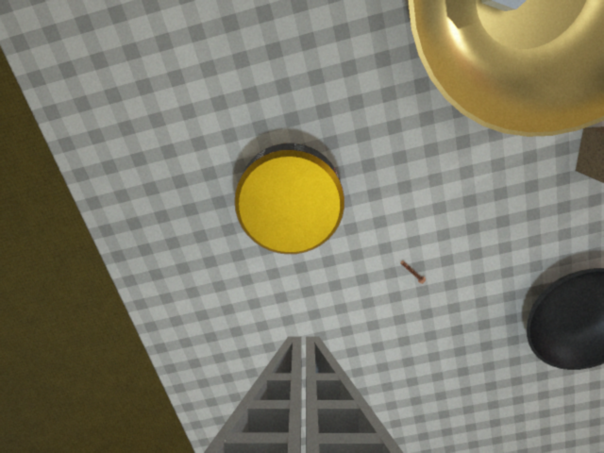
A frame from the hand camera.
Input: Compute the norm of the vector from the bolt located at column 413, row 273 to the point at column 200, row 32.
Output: It's about 262 millimeters.
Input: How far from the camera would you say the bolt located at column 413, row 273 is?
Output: It's roughly 384 millimeters from the lens.
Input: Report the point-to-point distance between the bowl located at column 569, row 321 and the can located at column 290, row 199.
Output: It's about 293 millimeters.
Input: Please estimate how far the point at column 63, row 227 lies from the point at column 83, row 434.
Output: Roughly 836 millimeters in a straight line.
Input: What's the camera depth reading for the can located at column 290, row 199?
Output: Around 326 millimeters.
